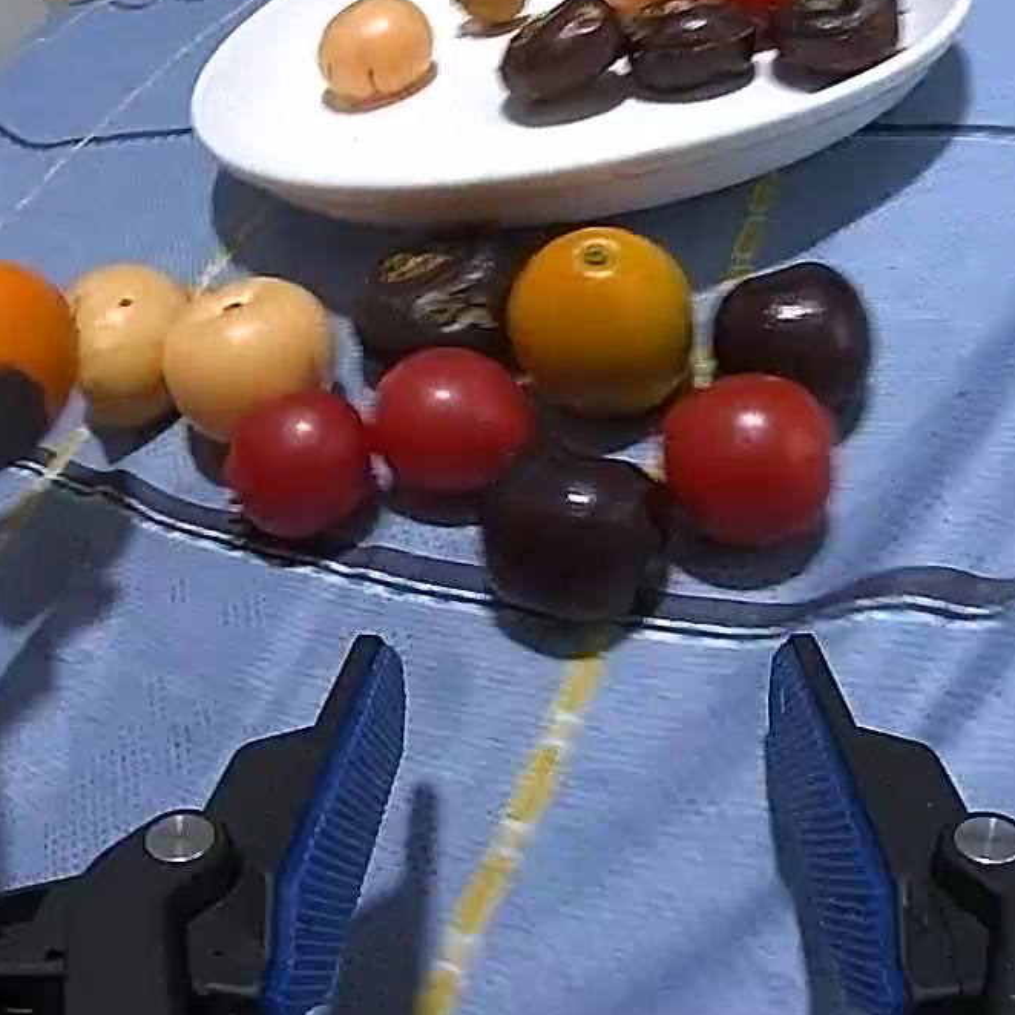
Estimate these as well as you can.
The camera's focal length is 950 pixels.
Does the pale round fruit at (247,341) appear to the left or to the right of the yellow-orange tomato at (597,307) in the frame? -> Left.
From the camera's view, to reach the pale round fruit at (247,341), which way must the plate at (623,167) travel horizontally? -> Left.
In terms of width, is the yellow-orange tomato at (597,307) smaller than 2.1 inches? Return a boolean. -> True
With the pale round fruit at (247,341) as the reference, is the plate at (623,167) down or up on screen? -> Up.
